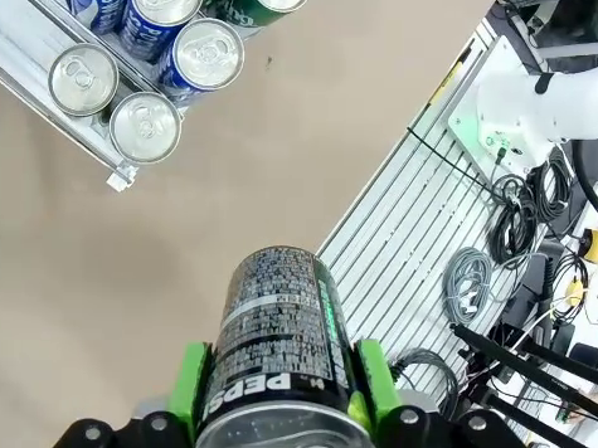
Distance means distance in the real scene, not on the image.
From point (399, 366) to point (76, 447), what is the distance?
0.760 meters

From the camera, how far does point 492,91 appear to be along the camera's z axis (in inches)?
29.45

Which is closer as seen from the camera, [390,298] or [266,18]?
[266,18]

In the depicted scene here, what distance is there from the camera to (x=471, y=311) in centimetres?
83.9

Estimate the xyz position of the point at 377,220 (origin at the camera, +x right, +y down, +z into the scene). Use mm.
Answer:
(126, -5, 725)

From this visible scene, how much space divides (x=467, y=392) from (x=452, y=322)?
200 mm

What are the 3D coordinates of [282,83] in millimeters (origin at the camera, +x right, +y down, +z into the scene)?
(-17, -152, 474)

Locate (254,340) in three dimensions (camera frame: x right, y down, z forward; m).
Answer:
(-0.012, 0.033, 0.124)

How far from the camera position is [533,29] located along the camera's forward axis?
1.818 meters

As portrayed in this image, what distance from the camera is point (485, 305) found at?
845 millimetres

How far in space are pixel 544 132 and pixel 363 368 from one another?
2.353 ft

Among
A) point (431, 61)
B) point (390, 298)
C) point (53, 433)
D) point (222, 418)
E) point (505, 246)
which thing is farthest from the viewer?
point (505, 246)

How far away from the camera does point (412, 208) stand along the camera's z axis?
0.757m

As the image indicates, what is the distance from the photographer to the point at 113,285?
0.431 metres

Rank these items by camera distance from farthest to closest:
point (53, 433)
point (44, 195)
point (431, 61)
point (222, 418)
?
point (431, 61) > point (53, 433) > point (44, 195) > point (222, 418)

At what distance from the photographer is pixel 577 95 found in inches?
23.57

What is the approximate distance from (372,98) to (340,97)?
0.045 m

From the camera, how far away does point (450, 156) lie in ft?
2.555

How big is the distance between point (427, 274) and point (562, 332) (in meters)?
0.449

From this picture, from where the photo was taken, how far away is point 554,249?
93.7 centimetres

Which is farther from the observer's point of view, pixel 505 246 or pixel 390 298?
pixel 505 246

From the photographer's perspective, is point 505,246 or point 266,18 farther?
point 505,246

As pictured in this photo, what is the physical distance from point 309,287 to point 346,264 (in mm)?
561
